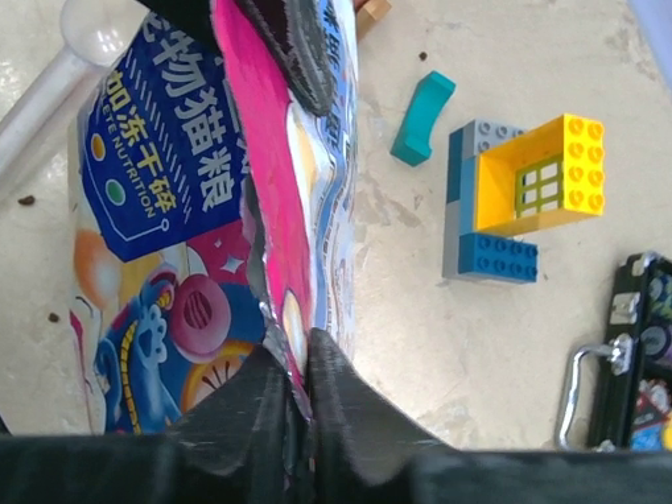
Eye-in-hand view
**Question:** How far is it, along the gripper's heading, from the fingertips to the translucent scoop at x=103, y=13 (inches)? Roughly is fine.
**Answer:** 13

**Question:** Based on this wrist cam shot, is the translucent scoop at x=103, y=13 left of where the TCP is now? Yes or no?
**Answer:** yes

